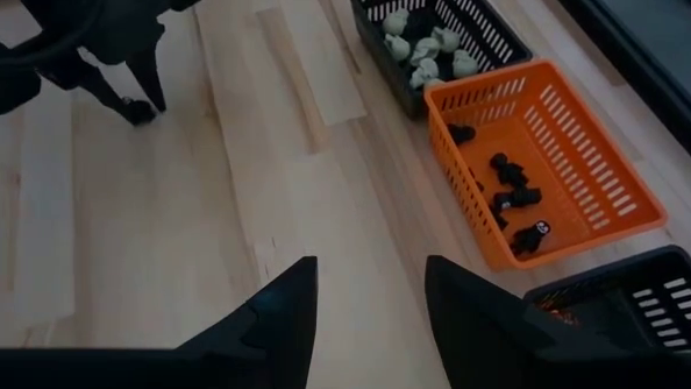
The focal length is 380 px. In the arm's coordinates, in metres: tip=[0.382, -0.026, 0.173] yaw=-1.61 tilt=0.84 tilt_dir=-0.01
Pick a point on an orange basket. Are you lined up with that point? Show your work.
Orange basket: pixel (610, 158)
Where the gripper would land, going straight down: (356, 352)
Offset right in the image ~ 0.186 m
Offset up in the image ~ 0.124 m
Image right, in the arm's axes = (cos(yaw), sin(yaw)) = (cos(-1.61), sin(-1.61)) = (-0.039, -0.999)
Image up, in the arm's axes = (-sin(yaw), cos(yaw)) = (0.999, -0.039)
Move = offset right * image right + offset up * image up = 0.186 * (-0.039, -0.999) + 0.124 * (0.999, -0.039) = (0.117, -0.191) m
New position = tip + move = (0.382, -0.026) + (0.117, -0.191) = (0.499, -0.217) m
Length of the move = sqrt(0.117**2 + (-0.191)**2) = 0.224 m
Lined up (within 0.02 m)? 0.224 >= 0.02, so no
